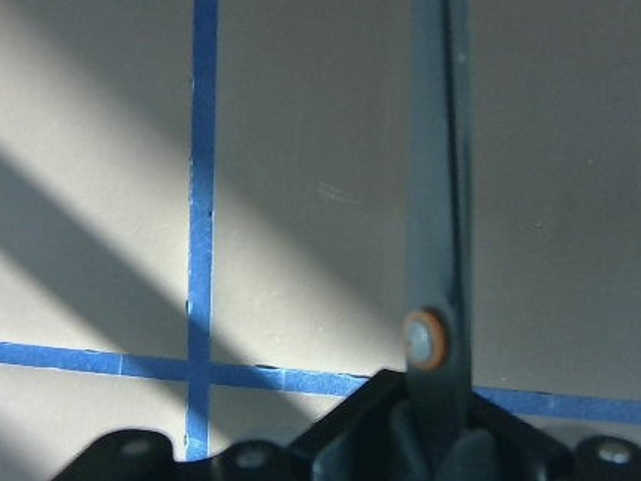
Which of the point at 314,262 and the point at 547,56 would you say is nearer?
the point at 547,56

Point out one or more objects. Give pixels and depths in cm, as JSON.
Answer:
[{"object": "scissors", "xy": [438, 162], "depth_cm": 12.3}]

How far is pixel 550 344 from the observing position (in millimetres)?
272

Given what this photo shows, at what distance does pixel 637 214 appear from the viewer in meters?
0.258

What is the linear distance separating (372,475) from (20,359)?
228mm

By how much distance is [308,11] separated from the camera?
10.34 inches

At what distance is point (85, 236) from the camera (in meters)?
0.297

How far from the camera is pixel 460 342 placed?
0.124 meters

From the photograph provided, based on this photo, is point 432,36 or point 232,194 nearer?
point 432,36

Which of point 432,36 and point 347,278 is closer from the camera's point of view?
point 432,36

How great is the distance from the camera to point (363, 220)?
0.274 metres

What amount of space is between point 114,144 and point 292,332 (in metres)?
0.106

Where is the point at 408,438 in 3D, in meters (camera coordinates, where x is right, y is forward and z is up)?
(0.016, 0.129, -0.036)

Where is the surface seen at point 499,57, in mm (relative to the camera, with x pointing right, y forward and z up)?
(67, 255, 68)

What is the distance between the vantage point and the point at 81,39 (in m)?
0.284

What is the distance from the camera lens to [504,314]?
27.2 cm

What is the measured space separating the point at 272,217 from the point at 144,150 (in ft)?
0.197

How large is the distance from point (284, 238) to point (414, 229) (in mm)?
154
